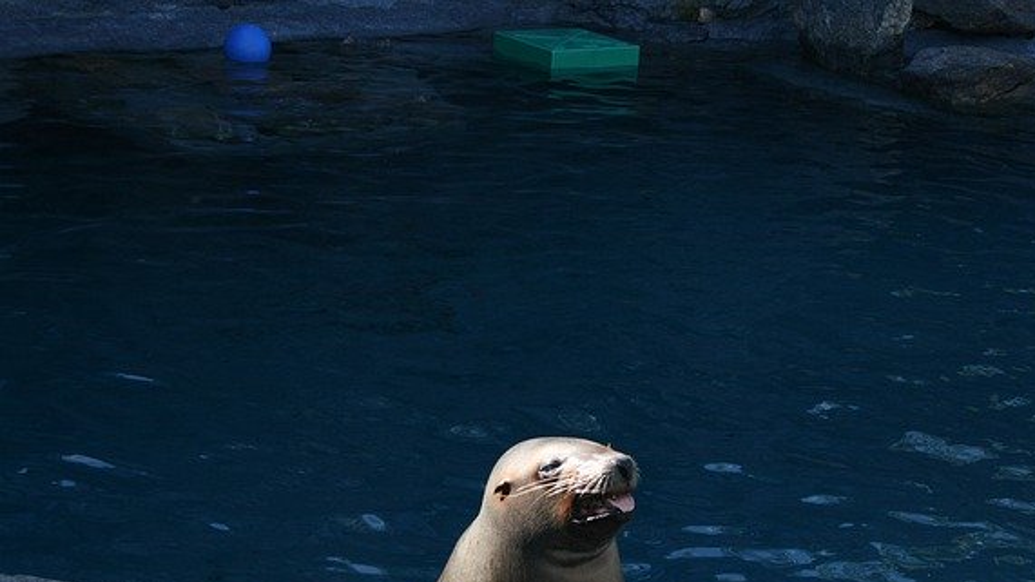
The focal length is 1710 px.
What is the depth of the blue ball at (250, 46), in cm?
1218.8
